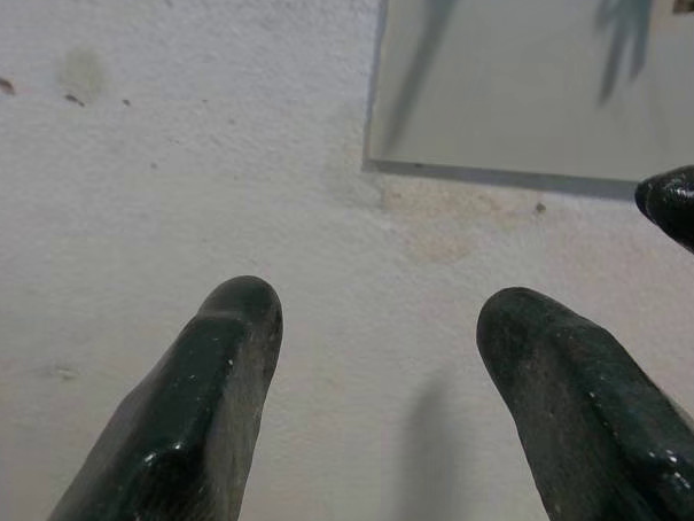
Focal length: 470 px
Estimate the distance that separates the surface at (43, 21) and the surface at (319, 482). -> I get 33.8cm.
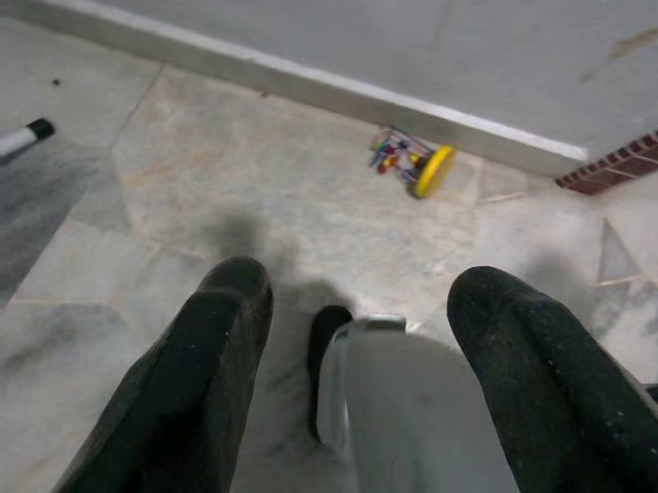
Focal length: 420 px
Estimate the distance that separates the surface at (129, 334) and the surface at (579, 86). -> I get 70.0cm.
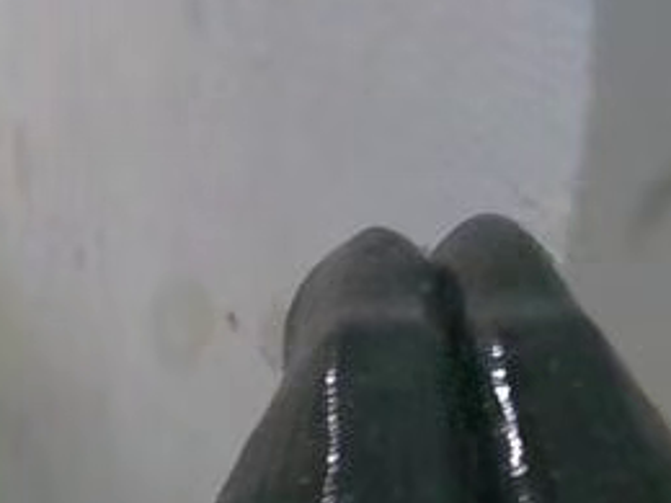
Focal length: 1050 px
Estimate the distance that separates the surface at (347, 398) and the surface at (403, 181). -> I get 21.0cm.
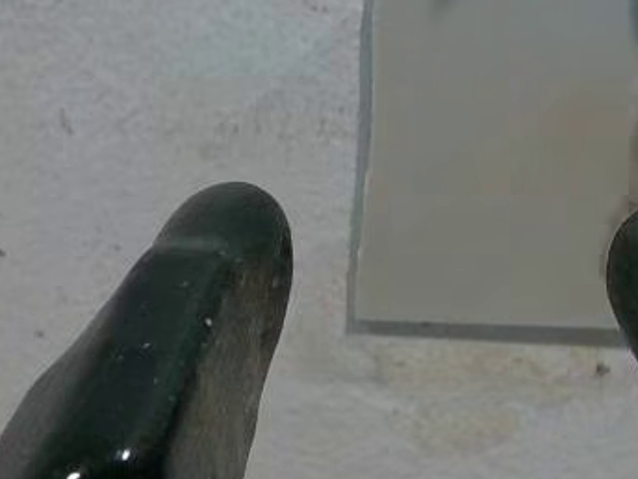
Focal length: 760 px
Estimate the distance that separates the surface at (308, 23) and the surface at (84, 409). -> I get 19.0cm.
